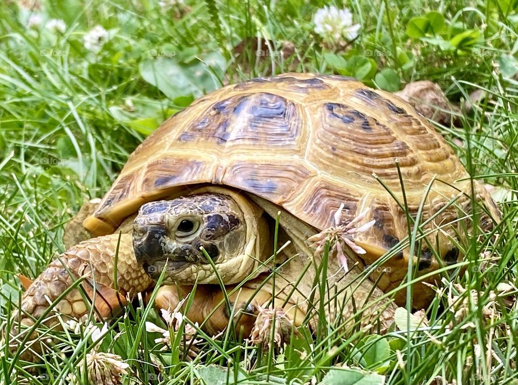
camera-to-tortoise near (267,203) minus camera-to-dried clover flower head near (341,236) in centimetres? 6.0 cm
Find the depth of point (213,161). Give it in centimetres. 33.3 cm
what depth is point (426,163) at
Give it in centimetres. 35.8 cm
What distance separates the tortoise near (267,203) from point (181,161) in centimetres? 3.7 cm
